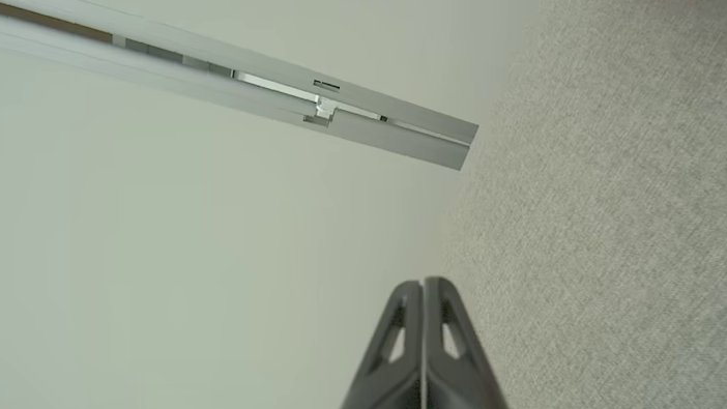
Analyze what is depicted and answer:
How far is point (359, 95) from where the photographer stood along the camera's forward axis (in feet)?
2.35

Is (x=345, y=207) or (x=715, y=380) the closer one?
(x=715, y=380)

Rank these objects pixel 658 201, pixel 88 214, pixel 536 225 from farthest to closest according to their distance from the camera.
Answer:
pixel 88 214 > pixel 536 225 > pixel 658 201

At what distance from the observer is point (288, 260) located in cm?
85.1

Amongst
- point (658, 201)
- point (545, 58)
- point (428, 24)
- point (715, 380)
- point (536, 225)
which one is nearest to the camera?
point (715, 380)

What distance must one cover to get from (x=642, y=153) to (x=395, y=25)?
0.52 m

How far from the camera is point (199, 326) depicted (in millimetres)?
915

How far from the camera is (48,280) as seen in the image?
2.768ft

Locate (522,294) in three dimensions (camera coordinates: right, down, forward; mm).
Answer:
(85, 48, 264)

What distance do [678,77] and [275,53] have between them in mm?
564

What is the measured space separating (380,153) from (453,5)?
221mm

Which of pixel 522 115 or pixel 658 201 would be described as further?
pixel 522 115

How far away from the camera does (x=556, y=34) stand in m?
0.31

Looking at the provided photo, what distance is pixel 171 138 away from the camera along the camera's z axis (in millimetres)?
738

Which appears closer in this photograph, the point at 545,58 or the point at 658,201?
the point at 658,201

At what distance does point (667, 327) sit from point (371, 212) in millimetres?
648

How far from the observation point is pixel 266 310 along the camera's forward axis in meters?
0.90

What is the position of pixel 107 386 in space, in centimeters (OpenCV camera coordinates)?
(-48.5, 34.7, 98.2)

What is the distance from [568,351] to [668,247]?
6.6cm

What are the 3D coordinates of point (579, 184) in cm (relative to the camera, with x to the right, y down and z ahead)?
(10.5, -1.0, 24.1)

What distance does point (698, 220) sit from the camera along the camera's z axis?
0.17m

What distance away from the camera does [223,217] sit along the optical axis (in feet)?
2.64

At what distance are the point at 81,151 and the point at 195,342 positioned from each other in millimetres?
386
